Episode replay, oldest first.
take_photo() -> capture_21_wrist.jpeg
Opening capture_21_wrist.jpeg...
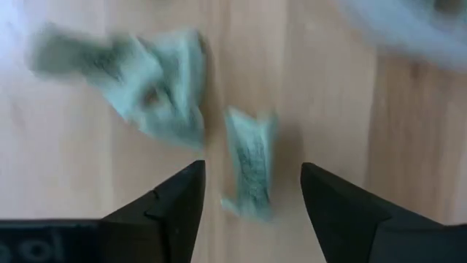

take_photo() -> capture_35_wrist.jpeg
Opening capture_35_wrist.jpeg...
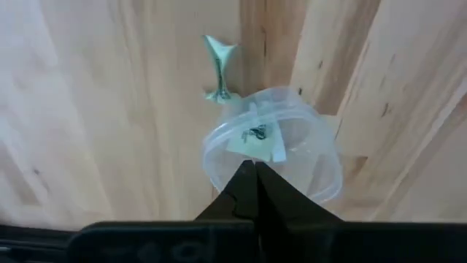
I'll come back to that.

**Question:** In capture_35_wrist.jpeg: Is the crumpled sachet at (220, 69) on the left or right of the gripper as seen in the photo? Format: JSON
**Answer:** {"answer": "left"}

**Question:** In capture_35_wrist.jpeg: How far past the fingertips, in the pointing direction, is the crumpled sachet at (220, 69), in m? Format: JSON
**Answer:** {"answer_m": 0.087}

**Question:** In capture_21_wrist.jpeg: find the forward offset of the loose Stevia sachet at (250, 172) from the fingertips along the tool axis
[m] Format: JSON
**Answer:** {"answer_m": 0.010}

